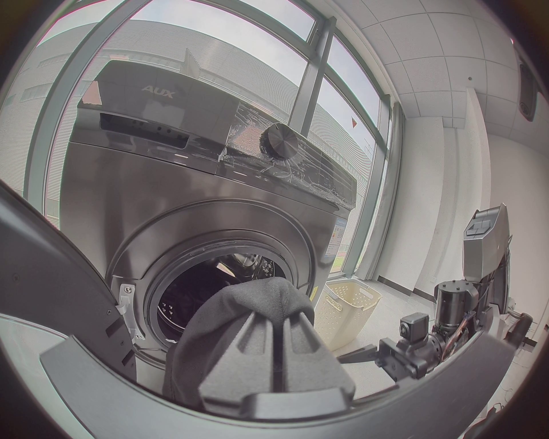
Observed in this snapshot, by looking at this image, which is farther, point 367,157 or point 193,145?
point 367,157

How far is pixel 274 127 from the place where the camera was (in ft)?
0.671

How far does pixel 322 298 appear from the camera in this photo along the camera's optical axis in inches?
28.91

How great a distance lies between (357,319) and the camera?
2.045 feet

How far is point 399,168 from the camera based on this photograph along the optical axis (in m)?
1.739

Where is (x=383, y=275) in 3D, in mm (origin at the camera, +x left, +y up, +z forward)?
(-1675, -864, 1866)

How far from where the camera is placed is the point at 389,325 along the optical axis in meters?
0.893

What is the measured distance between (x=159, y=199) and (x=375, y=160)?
234.7 cm

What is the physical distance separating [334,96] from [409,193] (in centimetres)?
168.9

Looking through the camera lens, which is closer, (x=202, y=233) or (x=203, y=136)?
(x=203, y=136)

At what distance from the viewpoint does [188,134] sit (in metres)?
0.145

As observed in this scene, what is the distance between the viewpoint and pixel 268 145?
0.203 metres

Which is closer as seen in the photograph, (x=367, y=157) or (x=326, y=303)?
(x=326, y=303)

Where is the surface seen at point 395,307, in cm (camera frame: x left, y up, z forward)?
(-132.9, -97.3, 118.4)

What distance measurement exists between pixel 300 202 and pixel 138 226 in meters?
0.255

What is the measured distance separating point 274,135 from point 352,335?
106.2 cm

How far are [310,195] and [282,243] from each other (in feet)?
0.354

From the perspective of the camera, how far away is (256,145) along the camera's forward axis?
0.643 feet

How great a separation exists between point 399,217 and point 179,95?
2540mm

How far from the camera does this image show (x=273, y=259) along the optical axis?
27.8cm

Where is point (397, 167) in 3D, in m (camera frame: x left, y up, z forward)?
(-1.783, 0.746, 1.699)

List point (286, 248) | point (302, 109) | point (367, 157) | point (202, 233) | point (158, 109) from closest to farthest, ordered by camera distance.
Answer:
point (158, 109)
point (202, 233)
point (286, 248)
point (302, 109)
point (367, 157)

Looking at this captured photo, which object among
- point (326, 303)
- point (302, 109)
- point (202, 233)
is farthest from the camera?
point (302, 109)
